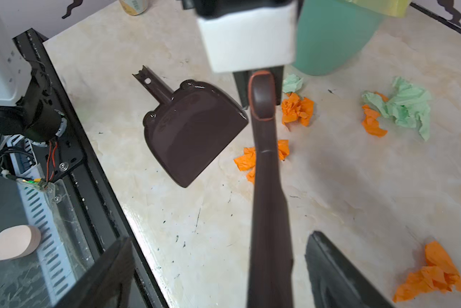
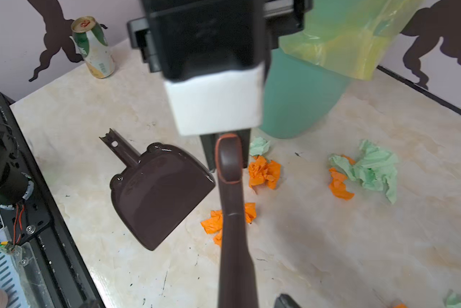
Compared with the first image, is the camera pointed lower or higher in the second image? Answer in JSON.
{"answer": "higher"}
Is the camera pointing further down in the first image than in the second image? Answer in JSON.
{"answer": "yes"}
